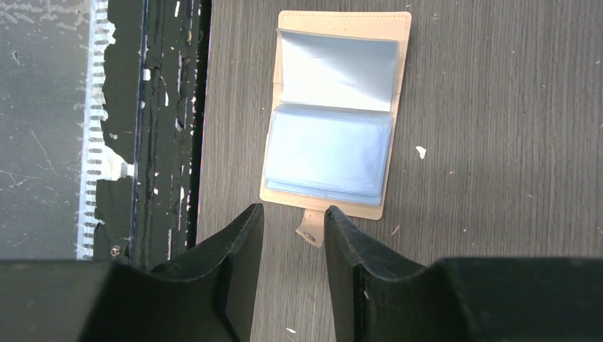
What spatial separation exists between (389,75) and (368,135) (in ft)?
0.150

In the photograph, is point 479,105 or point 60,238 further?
point 60,238

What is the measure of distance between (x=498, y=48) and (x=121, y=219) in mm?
358

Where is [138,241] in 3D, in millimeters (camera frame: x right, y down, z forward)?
(-155, 65, 297)

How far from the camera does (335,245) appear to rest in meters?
0.102

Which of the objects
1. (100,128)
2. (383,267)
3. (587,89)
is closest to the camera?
(383,267)

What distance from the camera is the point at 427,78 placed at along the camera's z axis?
239mm

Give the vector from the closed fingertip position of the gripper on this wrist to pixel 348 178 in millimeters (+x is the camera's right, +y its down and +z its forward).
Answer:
(42, -15, 91)

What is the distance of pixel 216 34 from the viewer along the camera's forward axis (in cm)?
28.2

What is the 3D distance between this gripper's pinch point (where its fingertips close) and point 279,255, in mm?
128

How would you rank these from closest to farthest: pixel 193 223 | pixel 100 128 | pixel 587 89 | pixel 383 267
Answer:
1. pixel 383 267
2. pixel 587 89
3. pixel 193 223
4. pixel 100 128

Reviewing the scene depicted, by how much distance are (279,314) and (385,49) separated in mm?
227

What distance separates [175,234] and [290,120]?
0.154 m

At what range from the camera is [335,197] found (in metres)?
0.243

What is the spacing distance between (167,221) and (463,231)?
10.10 inches

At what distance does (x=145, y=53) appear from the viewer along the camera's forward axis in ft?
0.978

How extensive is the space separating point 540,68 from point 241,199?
253 mm

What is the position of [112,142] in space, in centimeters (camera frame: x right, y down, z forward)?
(-18.4, -3.2, 30.4)

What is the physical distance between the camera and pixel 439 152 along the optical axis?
23.7 centimetres

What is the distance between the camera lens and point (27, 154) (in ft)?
1.081

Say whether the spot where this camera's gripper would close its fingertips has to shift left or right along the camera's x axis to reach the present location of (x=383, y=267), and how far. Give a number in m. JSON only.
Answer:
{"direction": "right", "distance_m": 0.024}

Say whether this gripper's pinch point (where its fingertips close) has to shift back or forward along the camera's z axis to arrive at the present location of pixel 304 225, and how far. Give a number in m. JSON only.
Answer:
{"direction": "forward", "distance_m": 0.108}

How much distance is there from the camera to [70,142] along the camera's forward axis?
1.038 feet

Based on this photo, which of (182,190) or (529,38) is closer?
(529,38)

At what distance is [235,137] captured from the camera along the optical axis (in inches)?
10.90

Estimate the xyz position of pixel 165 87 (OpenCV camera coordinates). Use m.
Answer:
(-0.127, -0.084, 0.293)

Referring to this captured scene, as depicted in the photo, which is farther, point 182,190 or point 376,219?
point 182,190
